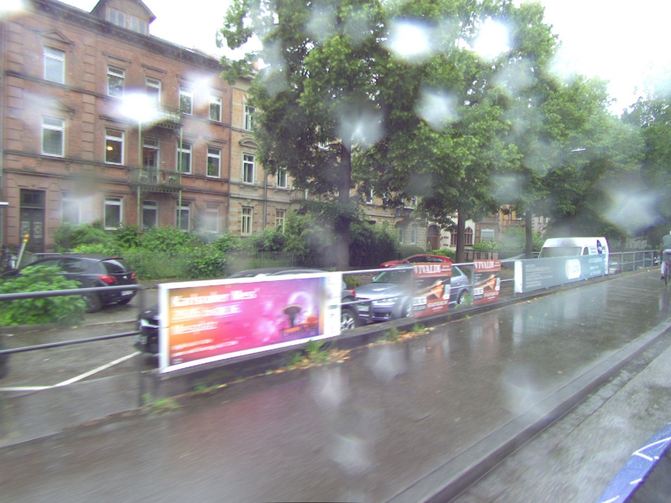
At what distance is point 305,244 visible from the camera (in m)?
23.8

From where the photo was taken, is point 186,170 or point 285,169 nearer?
point 285,169

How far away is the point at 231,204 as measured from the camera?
93.2 ft

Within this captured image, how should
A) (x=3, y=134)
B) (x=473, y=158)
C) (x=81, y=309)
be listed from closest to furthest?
(x=81, y=309)
(x=473, y=158)
(x=3, y=134)

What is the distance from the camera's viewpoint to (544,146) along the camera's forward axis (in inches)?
946

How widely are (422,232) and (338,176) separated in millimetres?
29305

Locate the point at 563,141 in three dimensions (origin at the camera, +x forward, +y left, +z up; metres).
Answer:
(29.23, -15.49, 7.20)

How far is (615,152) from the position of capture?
30834 millimetres

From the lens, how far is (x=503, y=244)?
5143cm

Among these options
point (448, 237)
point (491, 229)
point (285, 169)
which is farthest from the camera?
point (491, 229)

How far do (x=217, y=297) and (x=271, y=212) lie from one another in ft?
89.0

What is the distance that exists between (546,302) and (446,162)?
18.9 feet

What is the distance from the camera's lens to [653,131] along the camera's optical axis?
33.1 meters

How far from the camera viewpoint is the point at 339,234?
54.4 ft

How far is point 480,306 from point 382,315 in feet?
7.85

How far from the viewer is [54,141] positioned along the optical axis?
21.3 m

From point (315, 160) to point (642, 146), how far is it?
26038mm

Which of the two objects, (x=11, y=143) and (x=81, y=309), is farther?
(x=11, y=143)

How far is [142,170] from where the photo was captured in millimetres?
27497

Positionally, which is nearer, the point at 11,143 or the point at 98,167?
the point at 11,143

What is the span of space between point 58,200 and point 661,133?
4352cm

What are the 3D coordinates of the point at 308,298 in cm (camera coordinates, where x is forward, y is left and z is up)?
(506, 33, -55)

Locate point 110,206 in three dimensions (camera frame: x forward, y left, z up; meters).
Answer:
(23.64, 13.19, 2.51)
